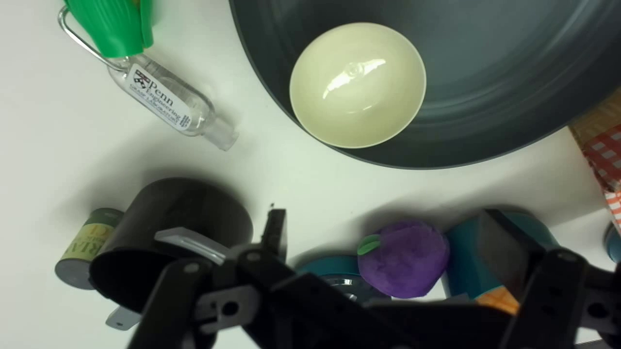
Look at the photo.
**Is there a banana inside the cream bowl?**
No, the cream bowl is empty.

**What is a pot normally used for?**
A pot is normally used for cooking food.

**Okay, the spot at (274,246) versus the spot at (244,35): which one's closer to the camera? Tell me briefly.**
The spot at (274,246) sits closer.

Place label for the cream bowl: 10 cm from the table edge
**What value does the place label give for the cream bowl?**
The label gives 10 cm.

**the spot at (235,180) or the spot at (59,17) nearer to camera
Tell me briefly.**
The closer one is the spot at (59,17).

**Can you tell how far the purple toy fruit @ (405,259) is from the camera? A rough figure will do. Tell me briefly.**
Roughly 33 cm from the viewpoint.

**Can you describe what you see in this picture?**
I see a white surface holding a cream bowl inside a large dark round pan or dish, a small clear bottle with a green top, a black pot, a small can, and a purple toy-like item near my gripper.

